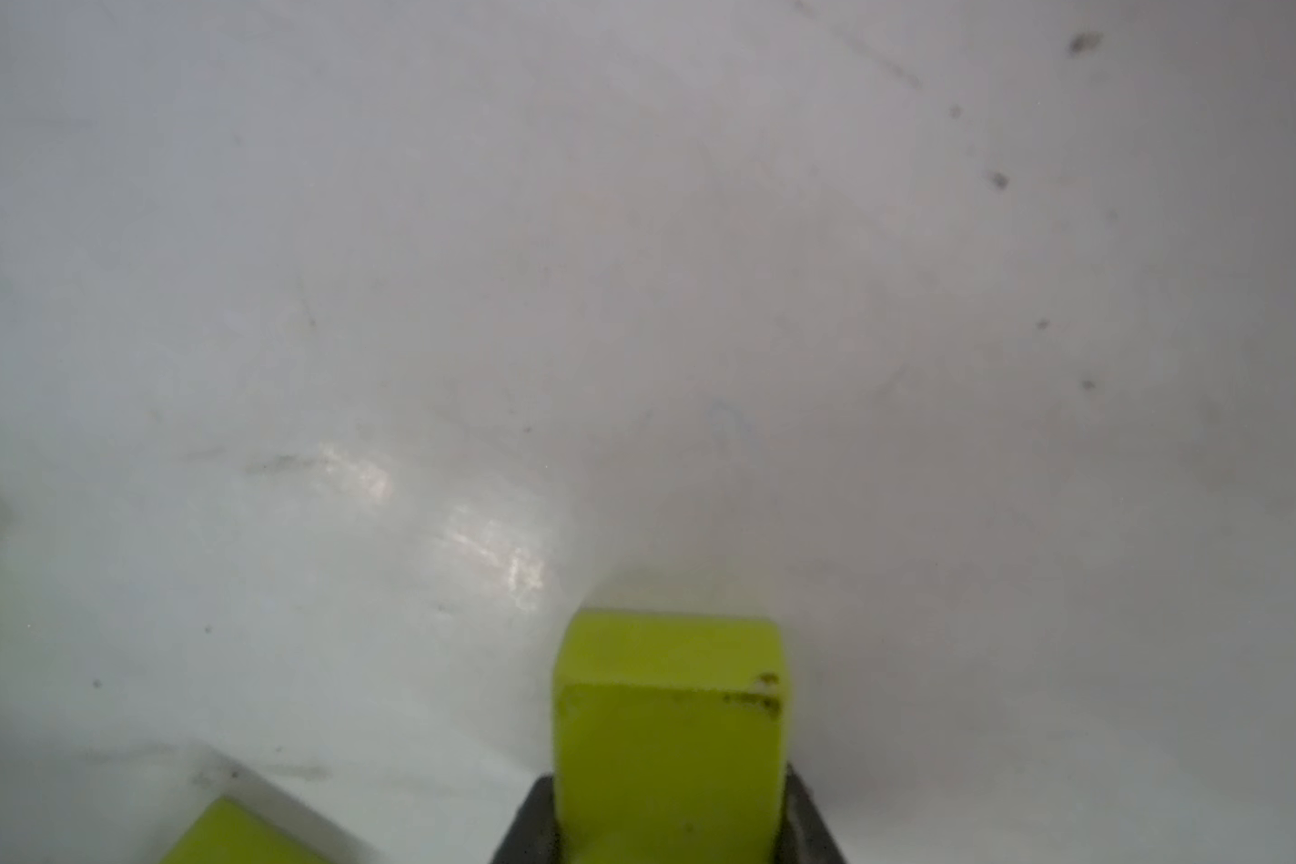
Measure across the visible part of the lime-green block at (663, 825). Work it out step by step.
Real size ≈ 2.8 cm
Edge pixels: (558, 820), (776, 831)
Size in pixels = √((776 − 558)² + (831 − 820)²) = 218 px
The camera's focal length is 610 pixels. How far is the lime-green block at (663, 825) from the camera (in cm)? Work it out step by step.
Distance = focal length × real size ÷ size in pixels = 610 × 2.8 ÷ 218 = 7.8 cm
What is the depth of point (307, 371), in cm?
8.0
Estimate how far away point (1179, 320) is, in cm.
7.1
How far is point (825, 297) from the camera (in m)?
0.073
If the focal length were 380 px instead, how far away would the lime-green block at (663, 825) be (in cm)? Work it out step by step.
Distance = focal length × real size ÷ size in pixels = 380 × 2.8 ÷ 218 = 4.9 cm
